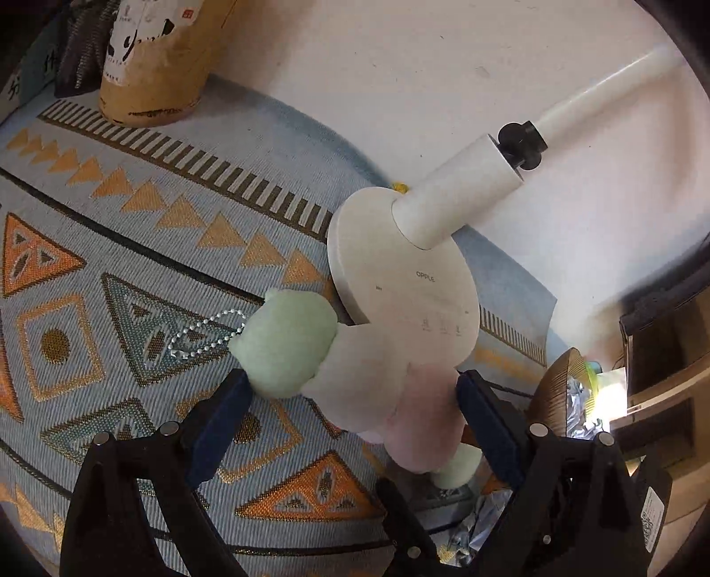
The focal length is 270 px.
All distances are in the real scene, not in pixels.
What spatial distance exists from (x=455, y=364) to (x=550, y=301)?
0.311 metres

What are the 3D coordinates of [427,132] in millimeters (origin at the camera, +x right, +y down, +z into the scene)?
(65, -143, 199)

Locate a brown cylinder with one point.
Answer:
(155,67)

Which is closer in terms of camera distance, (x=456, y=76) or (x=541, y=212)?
(x=456, y=76)

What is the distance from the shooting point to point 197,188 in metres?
0.136

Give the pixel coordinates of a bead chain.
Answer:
[200,337]

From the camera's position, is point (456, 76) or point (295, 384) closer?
point (295, 384)

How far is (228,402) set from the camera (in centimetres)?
8.6

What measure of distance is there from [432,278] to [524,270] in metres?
0.216

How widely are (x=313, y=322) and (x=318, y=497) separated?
0.090m

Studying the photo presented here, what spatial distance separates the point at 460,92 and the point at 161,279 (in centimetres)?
24.3

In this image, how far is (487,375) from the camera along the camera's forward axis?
232 millimetres

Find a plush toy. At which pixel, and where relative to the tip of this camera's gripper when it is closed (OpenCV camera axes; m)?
(355, 377), offset (0.002, -0.003, -0.026)

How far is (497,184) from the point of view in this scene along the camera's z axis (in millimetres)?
148

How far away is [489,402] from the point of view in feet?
0.274

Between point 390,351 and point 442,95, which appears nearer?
point 390,351

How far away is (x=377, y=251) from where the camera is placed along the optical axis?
7.07 inches

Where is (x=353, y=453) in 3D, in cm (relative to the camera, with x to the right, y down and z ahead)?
(0.1, 8.4, 13.0)

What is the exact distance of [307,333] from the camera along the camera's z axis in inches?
4.29

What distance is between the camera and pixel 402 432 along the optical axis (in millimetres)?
103
